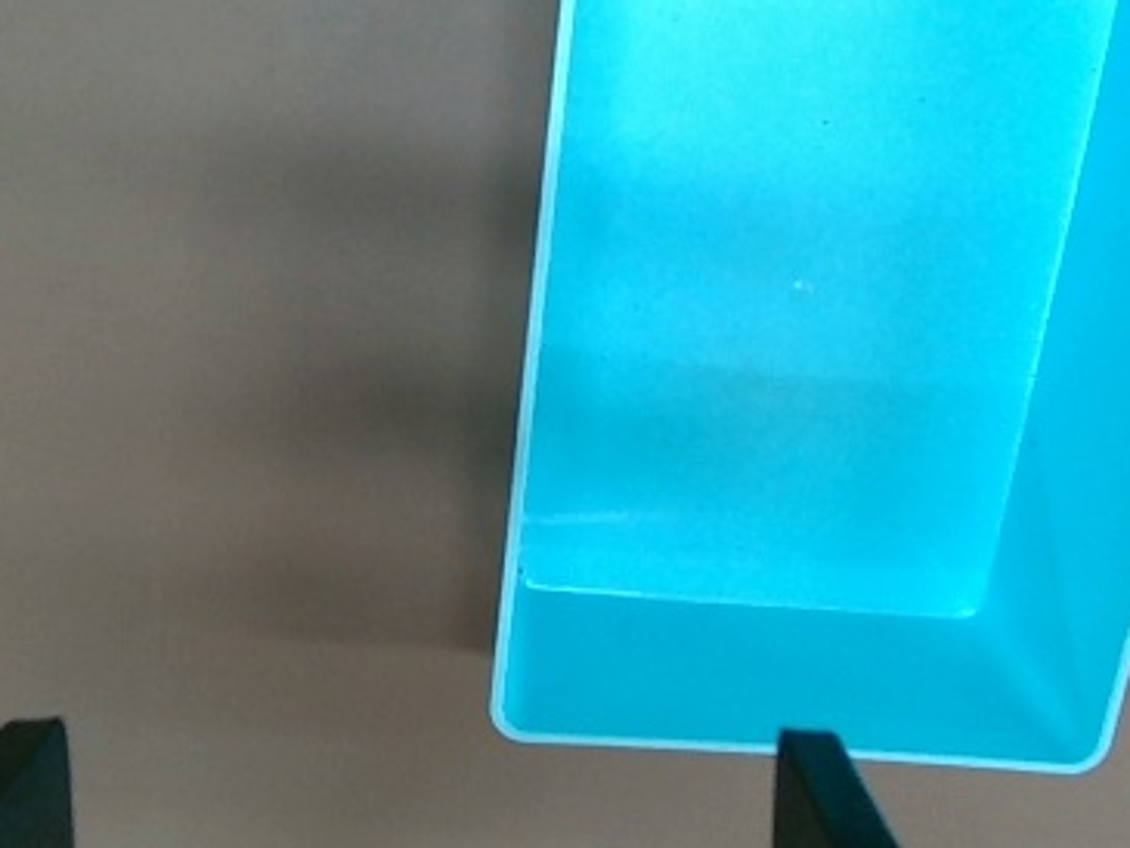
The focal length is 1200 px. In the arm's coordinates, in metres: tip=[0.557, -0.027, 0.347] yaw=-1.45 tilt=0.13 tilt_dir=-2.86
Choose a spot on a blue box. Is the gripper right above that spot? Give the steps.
Blue box: pixel (908, 147)
Spot straight below the gripper: (459, 262)
Offset right in the picture ~ 0.187 m
Offset up in the picture ~ 0.046 m
Picture right, in the arm's axes = (cos(yaw), sin(yaw)) = (cos(-1.45), sin(-1.45)) = (0.121, -0.993)
Picture up, in the arm's axes = (-sin(yaw), cos(yaw)) = (0.993, 0.121)
Move = offset right * picture right + offset up * picture up = 0.187 * (0.121, -0.993) + 0.046 * (0.993, 0.121) = (0.068, -0.180) m
Target = tip + move = (0.557, -0.027) + (0.068, -0.180) = (0.625, -0.207) m
Distance to move = sqrt(0.068**2 + (-0.180)**2) = 0.192 m
Lined up (within 0.02 m)? 0.192 >= 0.02, so no
